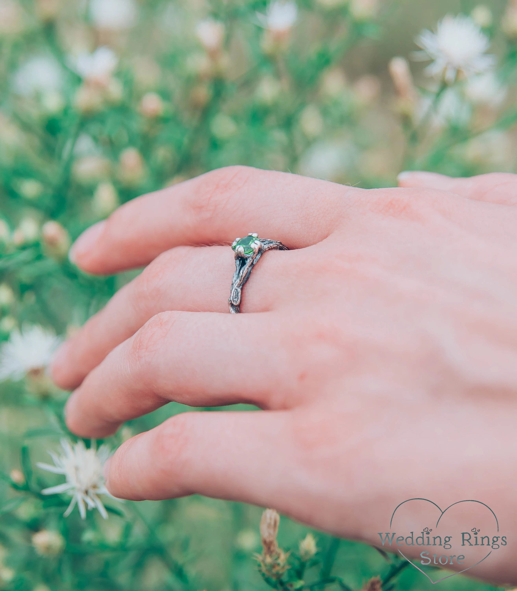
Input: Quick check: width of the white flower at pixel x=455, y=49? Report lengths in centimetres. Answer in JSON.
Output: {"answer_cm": 2.7}
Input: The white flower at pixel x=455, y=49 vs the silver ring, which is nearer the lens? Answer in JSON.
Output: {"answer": "silver ring"}
